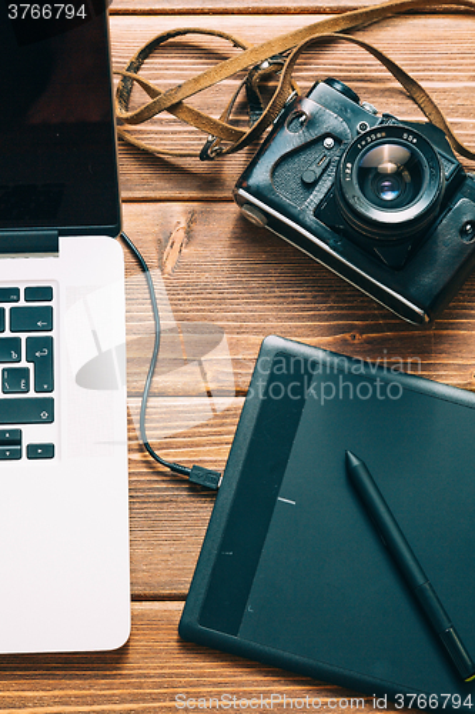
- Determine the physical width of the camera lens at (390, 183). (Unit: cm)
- 6.5 centimetres
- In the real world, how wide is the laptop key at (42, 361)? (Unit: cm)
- 1.4 centimetres
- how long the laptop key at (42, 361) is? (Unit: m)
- 0.031 metres
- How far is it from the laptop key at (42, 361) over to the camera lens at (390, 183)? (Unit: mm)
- 241 millimetres
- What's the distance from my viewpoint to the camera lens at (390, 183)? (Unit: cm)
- 58.3 centimetres
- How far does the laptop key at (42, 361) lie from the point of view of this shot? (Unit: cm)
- 54.5 centimetres
